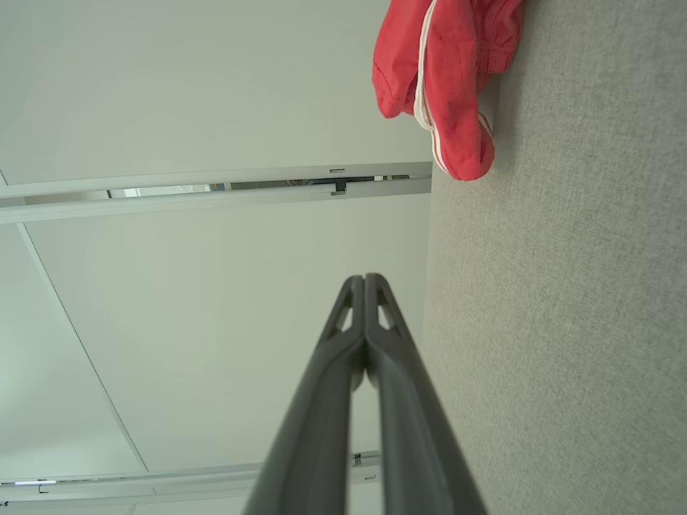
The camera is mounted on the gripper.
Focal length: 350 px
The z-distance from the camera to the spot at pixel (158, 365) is 1010 mm.
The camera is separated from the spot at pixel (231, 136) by 767 mm.
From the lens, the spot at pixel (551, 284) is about 210 mm away.
